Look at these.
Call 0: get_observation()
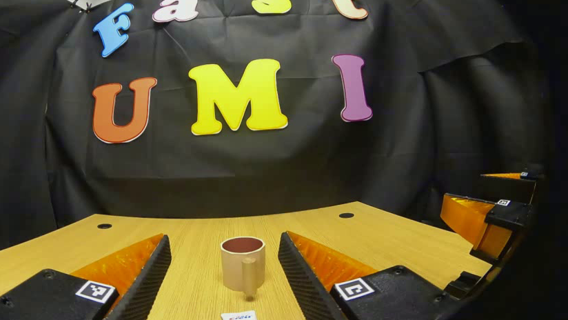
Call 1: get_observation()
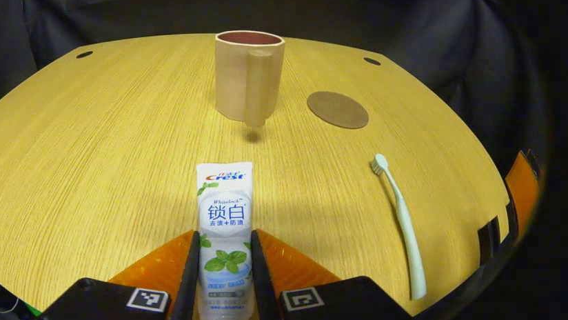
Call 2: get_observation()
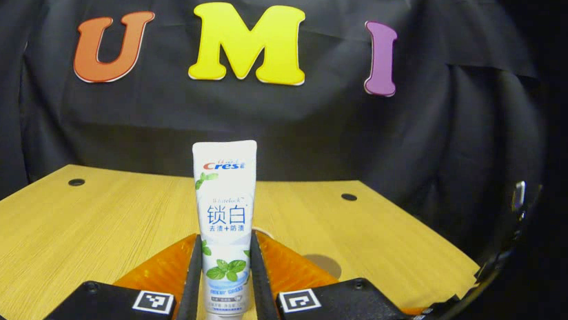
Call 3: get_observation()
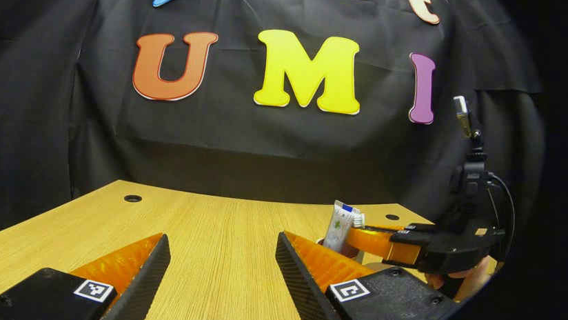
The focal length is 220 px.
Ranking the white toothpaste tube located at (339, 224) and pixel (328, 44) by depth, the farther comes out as pixel (328, 44).
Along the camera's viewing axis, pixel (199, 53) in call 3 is 60 cm out.
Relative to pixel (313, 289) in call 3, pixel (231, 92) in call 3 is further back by 55 cm.
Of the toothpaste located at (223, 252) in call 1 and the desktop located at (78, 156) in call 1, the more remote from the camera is the desktop.
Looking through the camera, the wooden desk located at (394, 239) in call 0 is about 46 cm away.
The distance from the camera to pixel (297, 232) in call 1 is 16 cm.
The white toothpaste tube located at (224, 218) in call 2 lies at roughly 12 cm from the camera.
